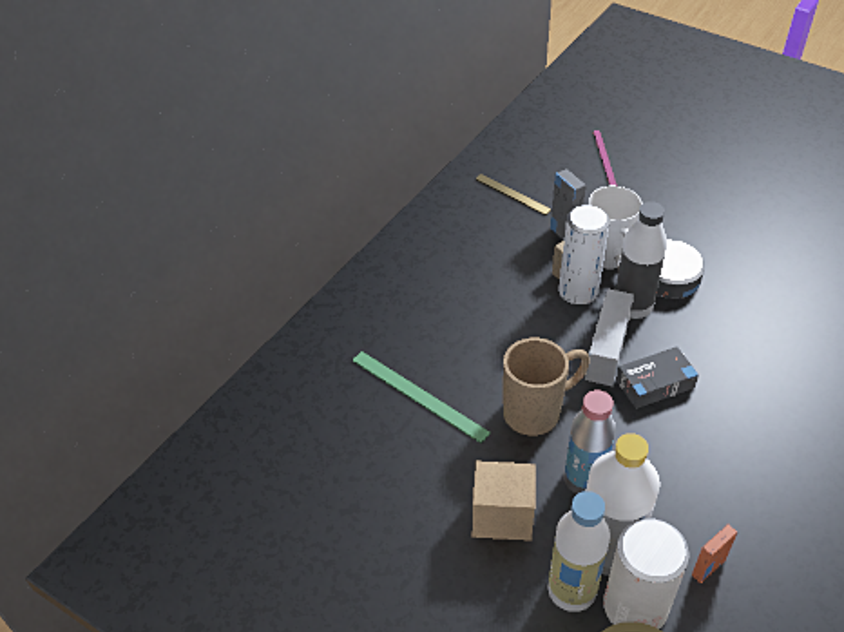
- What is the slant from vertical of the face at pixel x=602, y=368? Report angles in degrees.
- about 0 degrees
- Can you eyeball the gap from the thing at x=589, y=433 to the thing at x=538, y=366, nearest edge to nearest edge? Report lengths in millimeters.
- about 48 mm
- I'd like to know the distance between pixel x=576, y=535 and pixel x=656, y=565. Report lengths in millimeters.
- about 77 mm
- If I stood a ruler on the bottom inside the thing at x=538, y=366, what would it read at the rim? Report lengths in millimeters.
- about 92 mm
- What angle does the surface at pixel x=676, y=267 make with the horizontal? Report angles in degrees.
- about 0 degrees
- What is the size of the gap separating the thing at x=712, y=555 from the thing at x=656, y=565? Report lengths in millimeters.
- about 39 mm
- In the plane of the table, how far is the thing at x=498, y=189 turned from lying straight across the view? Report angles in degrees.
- about 40 degrees
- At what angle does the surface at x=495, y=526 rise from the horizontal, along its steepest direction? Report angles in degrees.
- about 90 degrees
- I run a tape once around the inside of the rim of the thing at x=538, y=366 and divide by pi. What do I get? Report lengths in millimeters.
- about 65 mm
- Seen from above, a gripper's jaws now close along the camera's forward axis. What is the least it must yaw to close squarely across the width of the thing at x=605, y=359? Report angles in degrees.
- about 71 degrees
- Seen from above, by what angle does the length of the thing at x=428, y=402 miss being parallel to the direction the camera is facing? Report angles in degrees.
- about 49 degrees
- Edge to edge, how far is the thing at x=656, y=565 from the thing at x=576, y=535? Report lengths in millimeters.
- about 8 mm
